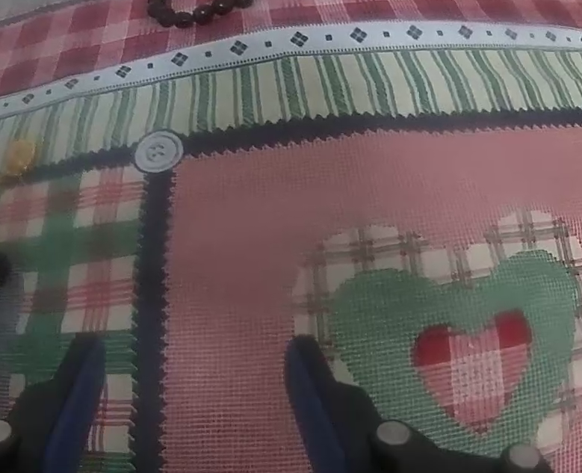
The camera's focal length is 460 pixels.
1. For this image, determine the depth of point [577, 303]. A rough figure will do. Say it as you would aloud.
Sixteen centimetres
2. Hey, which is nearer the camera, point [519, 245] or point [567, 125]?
Point [519, 245]
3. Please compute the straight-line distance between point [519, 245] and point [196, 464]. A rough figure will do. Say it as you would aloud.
Fifteen centimetres
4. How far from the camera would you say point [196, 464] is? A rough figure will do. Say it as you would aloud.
Fourteen centimetres
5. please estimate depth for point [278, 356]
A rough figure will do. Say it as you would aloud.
Sixteen centimetres
